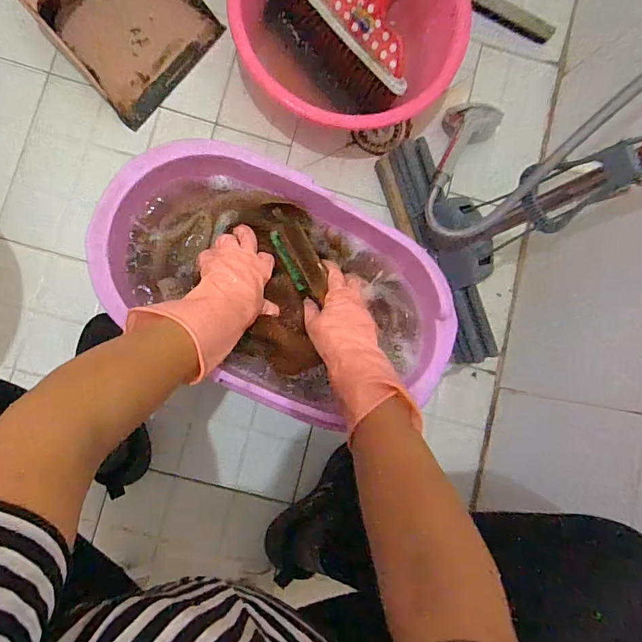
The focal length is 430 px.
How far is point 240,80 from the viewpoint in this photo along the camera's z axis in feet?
2.565

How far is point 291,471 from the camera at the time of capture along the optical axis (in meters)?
0.761

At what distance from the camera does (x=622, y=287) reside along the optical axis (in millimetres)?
641

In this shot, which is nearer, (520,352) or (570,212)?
(570,212)

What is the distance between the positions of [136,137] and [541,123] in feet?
2.631

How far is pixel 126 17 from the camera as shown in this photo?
28.93 inches

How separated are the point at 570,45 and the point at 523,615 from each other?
3.378 feet

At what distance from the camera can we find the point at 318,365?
1.916 ft

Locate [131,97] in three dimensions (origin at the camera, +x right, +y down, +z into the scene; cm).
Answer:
(-34.5, -40.8, 72.9)

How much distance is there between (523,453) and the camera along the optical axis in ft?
2.361

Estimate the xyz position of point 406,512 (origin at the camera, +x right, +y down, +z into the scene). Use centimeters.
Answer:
(6.7, 15.5, 37.4)

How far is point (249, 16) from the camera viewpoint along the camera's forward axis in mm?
702

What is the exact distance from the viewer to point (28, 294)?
70.1 centimetres

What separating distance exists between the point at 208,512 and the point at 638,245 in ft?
2.460

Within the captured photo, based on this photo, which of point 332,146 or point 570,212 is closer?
point 570,212

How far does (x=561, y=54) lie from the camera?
0.941 meters

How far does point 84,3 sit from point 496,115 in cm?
78.6

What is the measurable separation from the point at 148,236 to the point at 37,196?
0.342m

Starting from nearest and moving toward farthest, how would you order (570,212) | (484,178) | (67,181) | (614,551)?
(614,551)
(570,212)
(67,181)
(484,178)

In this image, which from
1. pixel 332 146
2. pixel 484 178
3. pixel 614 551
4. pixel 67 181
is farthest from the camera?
pixel 484 178

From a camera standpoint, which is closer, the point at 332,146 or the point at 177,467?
the point at 177,467

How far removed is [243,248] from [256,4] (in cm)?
47.1

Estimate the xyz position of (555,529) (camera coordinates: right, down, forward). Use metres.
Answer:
(0.226, 0.203, 0.471)
